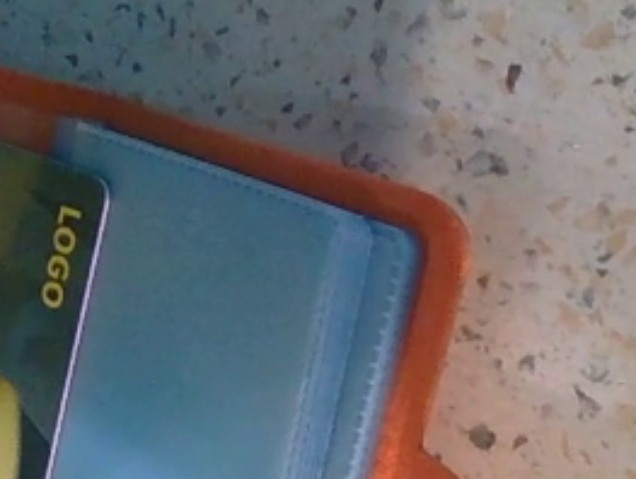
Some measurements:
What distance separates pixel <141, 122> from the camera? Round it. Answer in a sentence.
The estimated depth of pixel <141, 122> from the camera is 15 cm.

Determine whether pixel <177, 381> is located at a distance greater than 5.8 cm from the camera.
Yes.

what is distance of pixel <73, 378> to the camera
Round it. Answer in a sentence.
The estimated depth of pixel <73, 378> from the camera is 14 cm.

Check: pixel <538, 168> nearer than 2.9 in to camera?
No.

